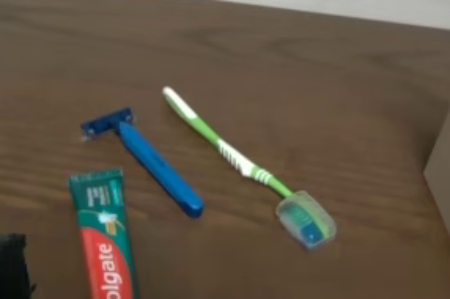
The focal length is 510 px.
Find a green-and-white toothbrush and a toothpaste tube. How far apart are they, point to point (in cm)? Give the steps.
Green-and-white toothbrush: at (306, 217), depth ≈ 31.8 cm
Toothpaste tube: at (95, 188), depth ≈ 31.9 cm
Offset across the image ≈ 13.3 cm
Depth offset = 31.9 − 31.8 = 0.1 cm
Distance = √(offset across the image² + depth offset²) = √(13.3² + 0.1²) = 13.3 cm
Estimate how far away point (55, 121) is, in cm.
38.3
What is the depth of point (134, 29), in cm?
52.7
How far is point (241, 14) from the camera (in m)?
0.592
